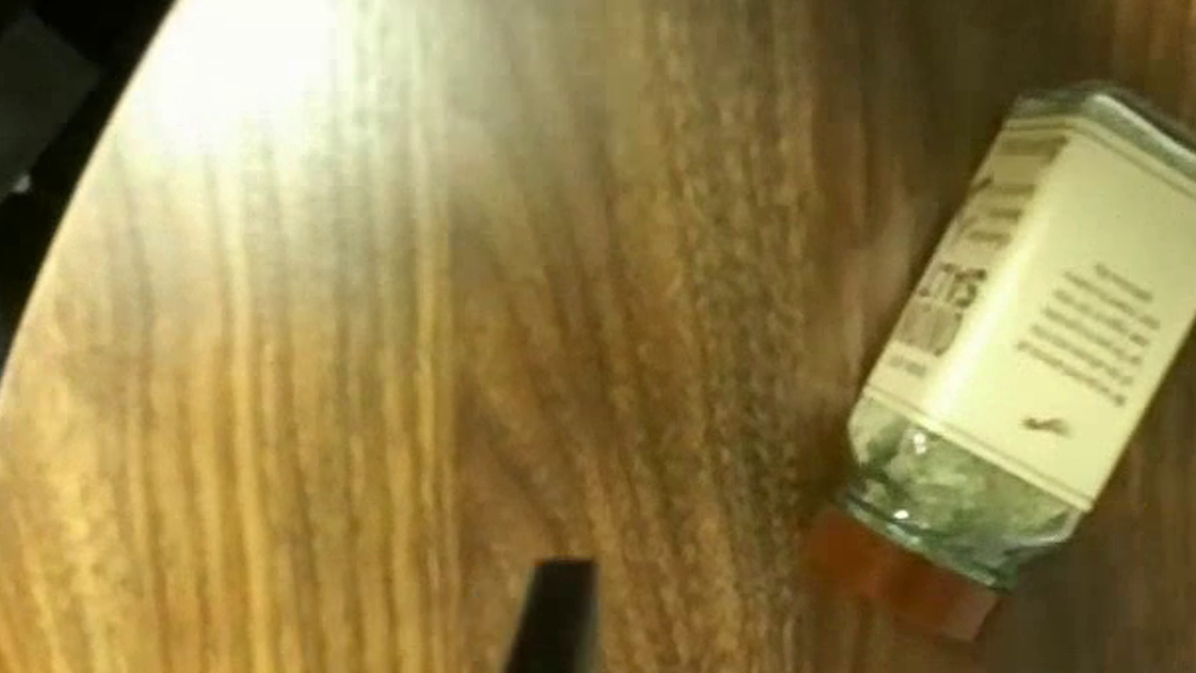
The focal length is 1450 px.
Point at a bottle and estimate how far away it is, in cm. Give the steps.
Pixel: (1101, 214)
Edges: (887, 606), (1158, 114)
Size in pixels = √((1158 − 887)² + (606 − 114)²) = 562 px
True size ≈ 10.6 cm
Depth = focal length × true size / size in pixels = 1450 × 10.6 / 562 = 27.3 cm
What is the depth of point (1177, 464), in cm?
33.2
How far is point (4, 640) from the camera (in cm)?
29.0
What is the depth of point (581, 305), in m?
0.30
